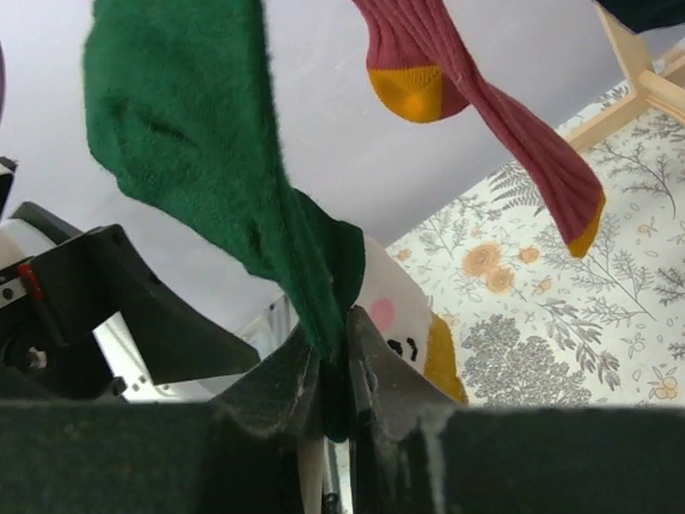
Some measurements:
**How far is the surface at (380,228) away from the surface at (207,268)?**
Approx. 25.7 centimetres.

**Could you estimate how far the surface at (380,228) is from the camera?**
Approx. 73.5 centimetres.

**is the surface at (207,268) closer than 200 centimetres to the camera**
Yep.

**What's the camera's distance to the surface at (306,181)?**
Approx. 67.8 centimetres.

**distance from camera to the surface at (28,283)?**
Approx. 25.8 centimetres.

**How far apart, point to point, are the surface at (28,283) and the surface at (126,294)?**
Approx. 5.3 centimetres.

